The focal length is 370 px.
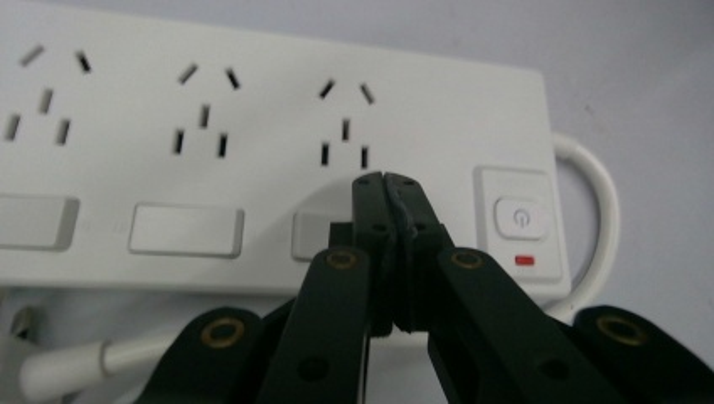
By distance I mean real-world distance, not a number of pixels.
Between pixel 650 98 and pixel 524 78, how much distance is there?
91 mm

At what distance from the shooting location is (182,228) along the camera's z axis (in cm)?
10.2

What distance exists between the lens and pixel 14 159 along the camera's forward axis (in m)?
0.100

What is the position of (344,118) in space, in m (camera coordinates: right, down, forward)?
(-0.004, -0.027, 0.118)

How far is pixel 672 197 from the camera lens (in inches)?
6.45

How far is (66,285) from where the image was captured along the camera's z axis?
95mm

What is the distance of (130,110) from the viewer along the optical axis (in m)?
0.108

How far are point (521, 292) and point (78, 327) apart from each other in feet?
0.412

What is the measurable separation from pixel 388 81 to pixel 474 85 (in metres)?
0.032

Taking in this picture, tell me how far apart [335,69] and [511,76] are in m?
0.065

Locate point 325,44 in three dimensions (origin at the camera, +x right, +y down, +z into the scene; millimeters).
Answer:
(-11, -53, 123)

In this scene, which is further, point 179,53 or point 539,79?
point 539,79

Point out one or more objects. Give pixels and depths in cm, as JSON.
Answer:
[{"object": "power button", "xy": [521, 217], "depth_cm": 11.9}]

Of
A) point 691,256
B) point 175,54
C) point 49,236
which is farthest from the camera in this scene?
point 691,256

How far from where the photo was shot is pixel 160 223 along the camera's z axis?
0.101m

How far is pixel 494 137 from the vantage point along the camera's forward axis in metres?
0.126

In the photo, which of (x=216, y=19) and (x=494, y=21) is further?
(x=494, y=21)

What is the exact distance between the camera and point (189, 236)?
10.1 cm
